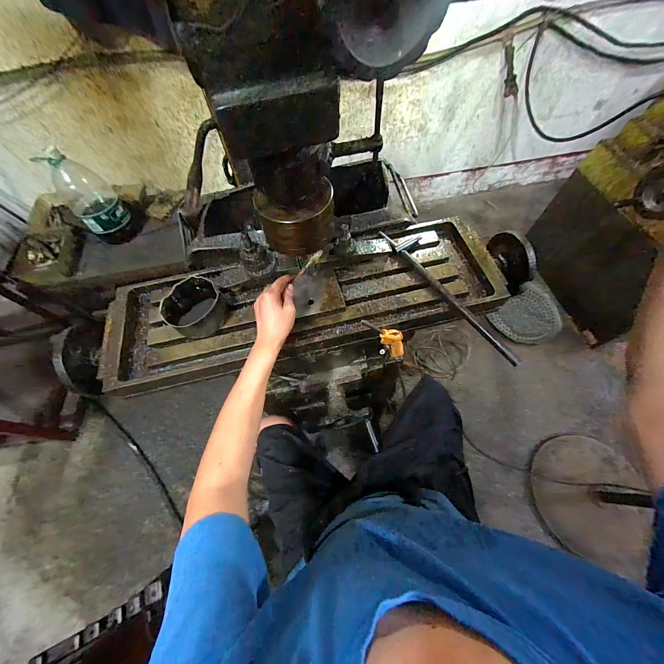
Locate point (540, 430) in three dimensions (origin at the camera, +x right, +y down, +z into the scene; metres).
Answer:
(0.981, 0.467, 1.325)

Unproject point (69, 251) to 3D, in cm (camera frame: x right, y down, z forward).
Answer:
(-114.8, -35.4, 122.9)

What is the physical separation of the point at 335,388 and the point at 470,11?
1579 mm

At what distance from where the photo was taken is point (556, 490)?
1151 millimetres

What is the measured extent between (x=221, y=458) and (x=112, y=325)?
16.61 inches

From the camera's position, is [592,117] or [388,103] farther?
[592,117]

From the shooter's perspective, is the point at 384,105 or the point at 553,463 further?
the point at 384,105

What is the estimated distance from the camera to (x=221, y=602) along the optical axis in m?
0.223

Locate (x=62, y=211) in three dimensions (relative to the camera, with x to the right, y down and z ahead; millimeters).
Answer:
(-1262, -566, 1315)

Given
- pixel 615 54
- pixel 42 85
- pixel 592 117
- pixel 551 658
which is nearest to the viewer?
pixel 551 658

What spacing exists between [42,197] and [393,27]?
6.295ft

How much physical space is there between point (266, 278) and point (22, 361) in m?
1.660

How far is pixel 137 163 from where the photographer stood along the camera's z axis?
140.0cm

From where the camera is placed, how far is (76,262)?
1.257m

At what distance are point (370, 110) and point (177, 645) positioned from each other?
1.781m

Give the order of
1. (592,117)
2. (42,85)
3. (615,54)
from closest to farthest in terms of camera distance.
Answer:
(42,85)
(615,54)
(592,117)

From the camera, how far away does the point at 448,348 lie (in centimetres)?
145.8

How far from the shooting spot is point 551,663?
6.19 inches

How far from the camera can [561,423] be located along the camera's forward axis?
125.3 cm

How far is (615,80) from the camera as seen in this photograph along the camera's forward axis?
1.408 metres

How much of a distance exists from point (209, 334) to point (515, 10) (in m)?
1.720

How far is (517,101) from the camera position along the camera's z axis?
1.425 m
